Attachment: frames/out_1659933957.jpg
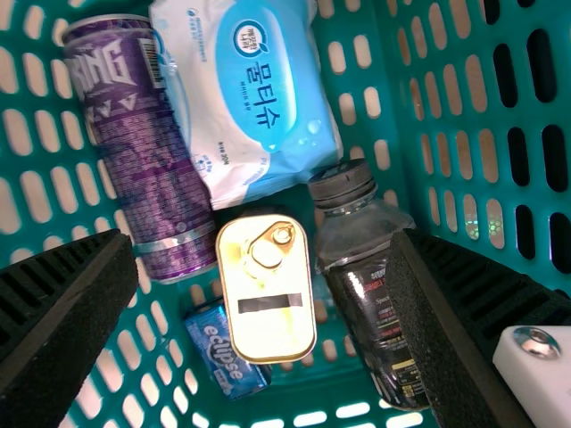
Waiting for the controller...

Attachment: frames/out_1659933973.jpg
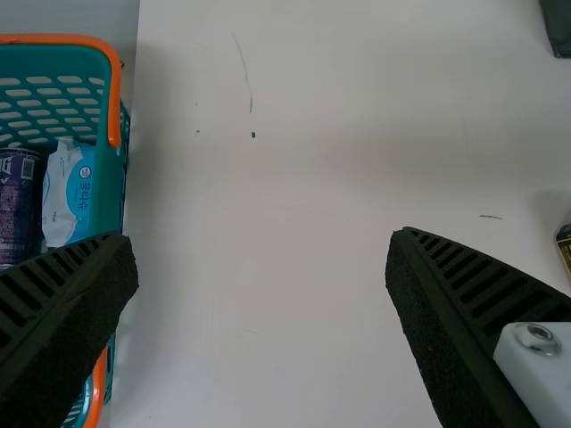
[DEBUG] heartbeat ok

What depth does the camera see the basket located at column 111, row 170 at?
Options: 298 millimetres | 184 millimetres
298 millimetres
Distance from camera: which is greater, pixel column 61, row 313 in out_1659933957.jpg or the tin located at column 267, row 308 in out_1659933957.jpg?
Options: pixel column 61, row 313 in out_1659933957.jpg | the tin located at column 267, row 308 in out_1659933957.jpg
the tin located at column 267, row 308 in out_1659933957.jpg
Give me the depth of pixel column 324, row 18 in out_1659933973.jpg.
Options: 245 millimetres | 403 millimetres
403 millimetres
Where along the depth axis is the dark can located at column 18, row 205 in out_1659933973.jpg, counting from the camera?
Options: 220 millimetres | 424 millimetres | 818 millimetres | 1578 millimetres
424 millimetres
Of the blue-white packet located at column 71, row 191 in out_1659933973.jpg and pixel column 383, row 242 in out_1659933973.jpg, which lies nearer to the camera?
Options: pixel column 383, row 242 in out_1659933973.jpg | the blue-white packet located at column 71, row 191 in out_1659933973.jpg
pixel column 383, row 242 in out_1659933973.jpg
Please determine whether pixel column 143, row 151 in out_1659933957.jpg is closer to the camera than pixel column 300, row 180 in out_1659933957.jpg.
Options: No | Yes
Yes
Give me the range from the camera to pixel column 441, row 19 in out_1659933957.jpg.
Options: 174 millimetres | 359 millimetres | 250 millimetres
174 millimetres
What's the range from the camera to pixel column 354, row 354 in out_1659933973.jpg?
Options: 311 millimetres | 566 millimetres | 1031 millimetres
311 millimetres
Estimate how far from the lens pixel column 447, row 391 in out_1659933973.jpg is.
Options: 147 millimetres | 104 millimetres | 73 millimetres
73 millimetres
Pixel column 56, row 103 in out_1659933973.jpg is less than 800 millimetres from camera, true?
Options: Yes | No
Yes
